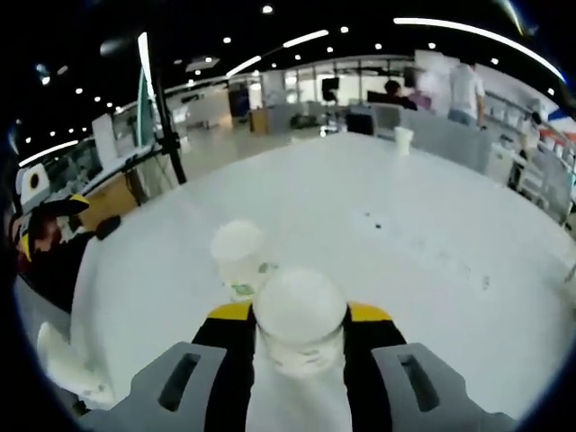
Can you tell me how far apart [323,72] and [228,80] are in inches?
107.97

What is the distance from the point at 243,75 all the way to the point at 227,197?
5.772m

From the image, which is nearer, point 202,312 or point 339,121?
point 202,312

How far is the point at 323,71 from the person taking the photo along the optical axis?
416.9cm

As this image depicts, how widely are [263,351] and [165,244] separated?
0.835 feet

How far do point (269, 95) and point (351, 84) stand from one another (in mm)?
2341

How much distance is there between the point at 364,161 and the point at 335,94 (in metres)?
4.336

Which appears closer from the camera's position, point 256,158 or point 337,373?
point 337,373

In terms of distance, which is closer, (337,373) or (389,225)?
(337,373)

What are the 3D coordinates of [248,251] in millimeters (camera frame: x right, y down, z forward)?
(-40, 26, 150)

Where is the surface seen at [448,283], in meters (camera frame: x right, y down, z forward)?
(0.186, 0.080, 0.172)

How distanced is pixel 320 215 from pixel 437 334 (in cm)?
24.3

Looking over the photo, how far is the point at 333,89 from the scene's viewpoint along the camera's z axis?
11.786 feet

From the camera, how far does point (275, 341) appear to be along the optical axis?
0.083 m

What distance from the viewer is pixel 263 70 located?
4.198m

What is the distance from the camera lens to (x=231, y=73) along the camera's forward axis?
4.078 m

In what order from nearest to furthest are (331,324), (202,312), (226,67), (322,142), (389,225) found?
(331,324)
(202,312)
(389,225)
(322,142)
(226,67)

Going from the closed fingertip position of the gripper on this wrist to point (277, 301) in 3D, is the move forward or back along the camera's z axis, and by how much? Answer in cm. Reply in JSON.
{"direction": "back", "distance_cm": 3.4}

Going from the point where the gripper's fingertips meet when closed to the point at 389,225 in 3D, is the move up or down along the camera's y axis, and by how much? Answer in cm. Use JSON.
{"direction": "up", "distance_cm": 4.5}

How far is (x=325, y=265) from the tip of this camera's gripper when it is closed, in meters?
0.100

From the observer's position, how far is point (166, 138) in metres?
0.495

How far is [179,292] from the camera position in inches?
7.74

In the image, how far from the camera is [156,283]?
206 millimetres

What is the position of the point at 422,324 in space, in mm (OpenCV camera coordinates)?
(126, 107, 142)

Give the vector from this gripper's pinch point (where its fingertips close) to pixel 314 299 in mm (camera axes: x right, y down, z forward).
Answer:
(-3, -13, -32)

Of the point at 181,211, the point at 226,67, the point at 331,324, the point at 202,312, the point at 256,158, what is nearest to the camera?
the point at 331,324

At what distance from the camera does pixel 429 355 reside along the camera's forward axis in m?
0.046
